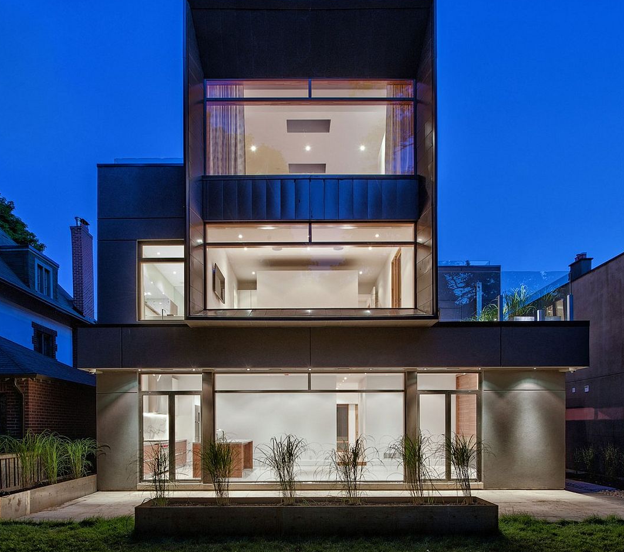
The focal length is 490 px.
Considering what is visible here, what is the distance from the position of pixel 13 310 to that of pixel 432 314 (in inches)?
541

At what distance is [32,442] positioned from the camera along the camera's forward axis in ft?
28.9

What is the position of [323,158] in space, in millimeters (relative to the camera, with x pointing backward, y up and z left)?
(-11449, 2720, -266)

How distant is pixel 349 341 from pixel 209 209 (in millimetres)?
4314

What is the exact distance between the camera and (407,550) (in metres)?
6.13

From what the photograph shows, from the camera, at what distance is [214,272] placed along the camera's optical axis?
11.2 metres

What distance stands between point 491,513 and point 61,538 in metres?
5.91

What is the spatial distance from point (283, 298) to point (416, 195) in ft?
12.5

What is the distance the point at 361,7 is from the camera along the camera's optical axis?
36.3 feet

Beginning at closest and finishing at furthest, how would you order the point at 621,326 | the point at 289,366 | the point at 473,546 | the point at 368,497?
the point at 473,546 → the point at 368,497 → the point at 289,366 → the point at 621,326

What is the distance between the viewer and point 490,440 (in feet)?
36.7

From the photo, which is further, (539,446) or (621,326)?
(621,326)

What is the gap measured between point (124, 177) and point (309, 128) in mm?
4469

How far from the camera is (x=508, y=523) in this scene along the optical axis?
7.44m

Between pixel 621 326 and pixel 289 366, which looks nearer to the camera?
pixel 289 366

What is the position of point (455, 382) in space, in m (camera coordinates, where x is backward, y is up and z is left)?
(-11.60, -2.50, -3.34)

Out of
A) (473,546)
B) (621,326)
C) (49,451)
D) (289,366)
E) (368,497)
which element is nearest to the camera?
(473,546)

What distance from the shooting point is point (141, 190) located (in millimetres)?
11352

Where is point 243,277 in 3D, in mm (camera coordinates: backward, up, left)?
(-11123, -40, 1557)

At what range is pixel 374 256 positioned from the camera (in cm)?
1133

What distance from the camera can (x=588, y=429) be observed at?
15.2 meters

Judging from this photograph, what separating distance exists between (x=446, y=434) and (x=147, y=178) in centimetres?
903

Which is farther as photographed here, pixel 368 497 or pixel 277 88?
pixel 277 88
